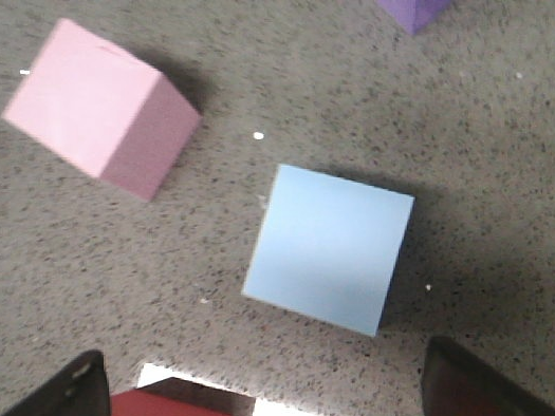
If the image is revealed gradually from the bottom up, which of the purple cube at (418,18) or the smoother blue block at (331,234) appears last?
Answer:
the purple cube
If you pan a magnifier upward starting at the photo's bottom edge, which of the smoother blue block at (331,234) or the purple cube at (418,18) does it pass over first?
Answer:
the smoother blue block
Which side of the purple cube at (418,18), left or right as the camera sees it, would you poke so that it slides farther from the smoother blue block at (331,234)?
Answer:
left
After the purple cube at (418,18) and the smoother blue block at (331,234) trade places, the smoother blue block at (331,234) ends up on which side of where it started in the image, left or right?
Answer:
right
